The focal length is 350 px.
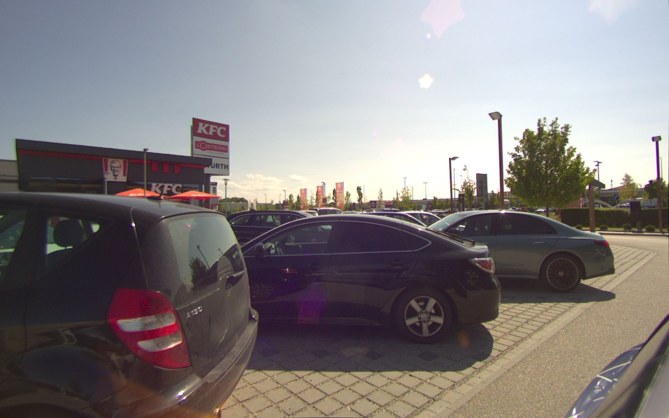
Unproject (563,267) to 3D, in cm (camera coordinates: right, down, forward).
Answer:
(427, 110, 632)

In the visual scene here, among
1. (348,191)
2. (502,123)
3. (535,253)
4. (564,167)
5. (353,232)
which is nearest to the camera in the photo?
(353,232)

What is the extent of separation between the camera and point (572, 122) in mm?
14189

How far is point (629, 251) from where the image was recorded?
39.1 ft

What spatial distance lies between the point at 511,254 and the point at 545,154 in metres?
11.2

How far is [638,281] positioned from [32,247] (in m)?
9.57

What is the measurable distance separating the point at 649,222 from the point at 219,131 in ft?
222

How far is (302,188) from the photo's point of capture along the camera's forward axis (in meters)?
71.0

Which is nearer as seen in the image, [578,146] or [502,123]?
[578,146]

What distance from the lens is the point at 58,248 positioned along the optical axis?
1774mm

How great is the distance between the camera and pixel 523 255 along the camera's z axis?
264 inches

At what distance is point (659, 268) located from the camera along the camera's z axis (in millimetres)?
8660

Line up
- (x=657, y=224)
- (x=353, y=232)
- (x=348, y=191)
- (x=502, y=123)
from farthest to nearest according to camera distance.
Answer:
(x=348, y=191)
(x=657, y=224)
(x=502, y=123)
(x=353, y=232)

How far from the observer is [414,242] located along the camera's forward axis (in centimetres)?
453

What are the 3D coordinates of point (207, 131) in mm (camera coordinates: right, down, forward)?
(-24718, -14401, 69996)

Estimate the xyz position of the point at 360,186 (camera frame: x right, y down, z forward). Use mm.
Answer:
(5885, -3489, 67003)

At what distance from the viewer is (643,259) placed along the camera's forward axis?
33.6 ft

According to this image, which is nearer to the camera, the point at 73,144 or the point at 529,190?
the point at 529,190

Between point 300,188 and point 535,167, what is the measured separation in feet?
193

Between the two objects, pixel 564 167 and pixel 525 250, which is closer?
pixel 525 250

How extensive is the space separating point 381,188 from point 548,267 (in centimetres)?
4272

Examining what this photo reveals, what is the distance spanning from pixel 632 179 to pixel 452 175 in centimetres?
3661

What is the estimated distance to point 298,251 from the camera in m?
5.67
